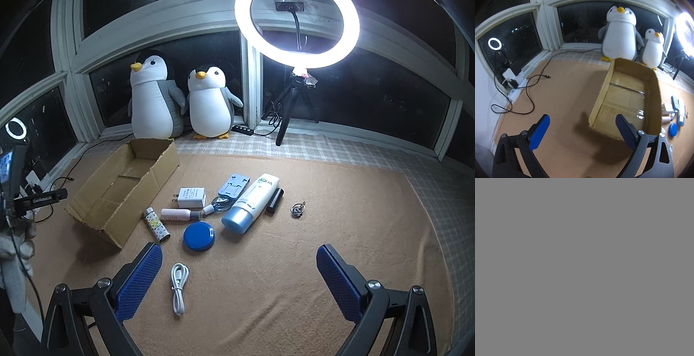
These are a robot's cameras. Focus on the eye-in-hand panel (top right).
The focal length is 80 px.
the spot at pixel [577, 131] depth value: 19.9 cm
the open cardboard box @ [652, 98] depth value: 20.0 cm
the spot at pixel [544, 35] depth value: 41.2 cm
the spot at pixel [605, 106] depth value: 22.8 cm
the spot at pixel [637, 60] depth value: 37.5 cm
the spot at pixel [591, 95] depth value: 26.3 cm
